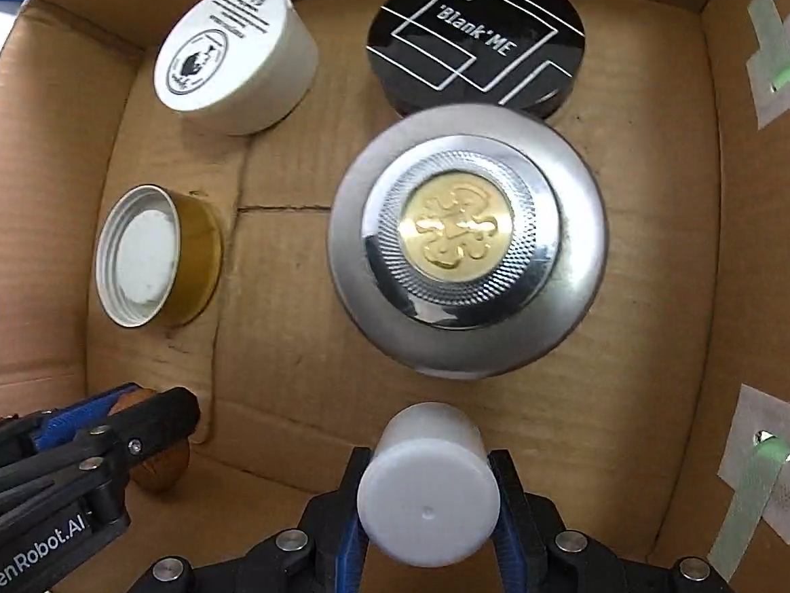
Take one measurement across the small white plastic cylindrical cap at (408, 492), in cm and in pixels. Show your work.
Real size ≈ 3.0 cm
Edges: (358, 510), (489, 465)
Size in pixels = √((489 − 358)² + (510 − 465)²) = 139 px
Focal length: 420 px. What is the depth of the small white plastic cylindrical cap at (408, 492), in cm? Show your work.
Depth = focal length × real size ÷ size in pixels = 420 × 3.0 ÷ 139 = 9.1 cm
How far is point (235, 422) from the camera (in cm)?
16.5
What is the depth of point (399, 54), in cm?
11.3
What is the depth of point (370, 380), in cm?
14.9
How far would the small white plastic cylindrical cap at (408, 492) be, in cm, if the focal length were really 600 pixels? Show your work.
Depth = focal length × real size ÷ size in pixels = 600 × 3.0 ÷ 139 = 12.9 cm
